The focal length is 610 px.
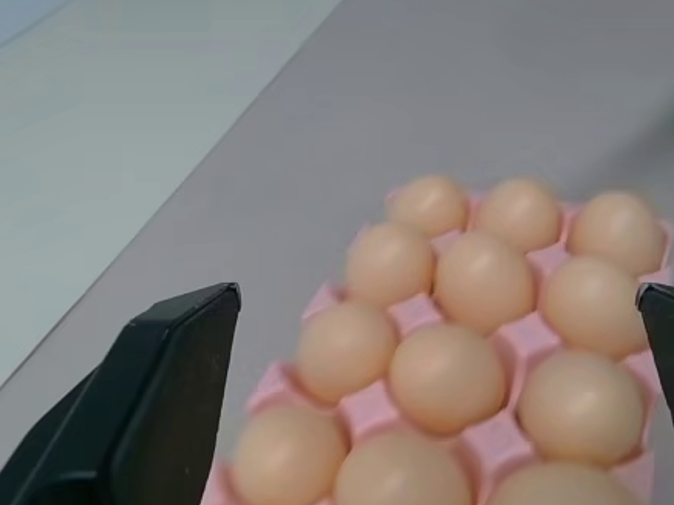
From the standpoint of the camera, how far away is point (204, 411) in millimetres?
87

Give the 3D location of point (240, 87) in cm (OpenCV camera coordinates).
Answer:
(-7.9, -13.6, 51.4)

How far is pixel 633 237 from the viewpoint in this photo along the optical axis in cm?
23.8

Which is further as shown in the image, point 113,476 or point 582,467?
point 582,467

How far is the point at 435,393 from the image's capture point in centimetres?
19.2

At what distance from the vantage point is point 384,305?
0.797 ft

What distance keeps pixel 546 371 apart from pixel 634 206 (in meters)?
0.101

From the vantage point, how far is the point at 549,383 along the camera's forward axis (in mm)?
181

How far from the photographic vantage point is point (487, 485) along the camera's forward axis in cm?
17.7

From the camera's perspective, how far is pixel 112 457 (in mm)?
62

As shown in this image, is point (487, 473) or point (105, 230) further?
point (105, 230)

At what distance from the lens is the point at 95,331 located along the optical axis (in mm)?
310

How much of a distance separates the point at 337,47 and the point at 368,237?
0.336 meters

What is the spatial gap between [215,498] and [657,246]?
7.54 inches

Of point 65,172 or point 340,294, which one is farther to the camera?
point 65,172

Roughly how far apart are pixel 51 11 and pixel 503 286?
767 mm

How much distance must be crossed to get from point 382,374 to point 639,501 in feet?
0.291

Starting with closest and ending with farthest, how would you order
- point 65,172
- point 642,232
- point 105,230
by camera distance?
1. point 642,232
2. point 105,230
3. point 65,172

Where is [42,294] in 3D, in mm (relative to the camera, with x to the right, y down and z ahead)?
(-160, 23, 343)

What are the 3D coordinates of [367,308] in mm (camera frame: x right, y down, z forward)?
(11, 21, 224)

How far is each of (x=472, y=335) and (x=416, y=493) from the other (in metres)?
0.060

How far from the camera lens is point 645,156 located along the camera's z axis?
0.336 metres

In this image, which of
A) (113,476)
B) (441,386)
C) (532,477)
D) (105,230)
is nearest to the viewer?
(113,476)
